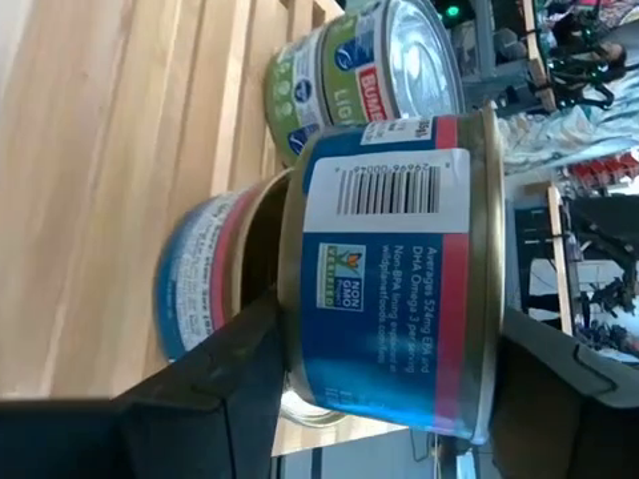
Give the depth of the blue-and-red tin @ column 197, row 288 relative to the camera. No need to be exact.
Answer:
5in
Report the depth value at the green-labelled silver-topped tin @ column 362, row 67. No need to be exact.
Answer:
7in
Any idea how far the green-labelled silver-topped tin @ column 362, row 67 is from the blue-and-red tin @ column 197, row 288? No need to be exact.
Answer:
4in
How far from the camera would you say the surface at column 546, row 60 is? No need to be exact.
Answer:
107in
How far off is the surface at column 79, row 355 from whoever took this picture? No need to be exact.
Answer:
5in
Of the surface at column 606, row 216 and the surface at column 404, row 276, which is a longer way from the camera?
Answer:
the surface at column 606, row 216
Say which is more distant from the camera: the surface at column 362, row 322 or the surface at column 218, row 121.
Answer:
the surface at column 218, row 121
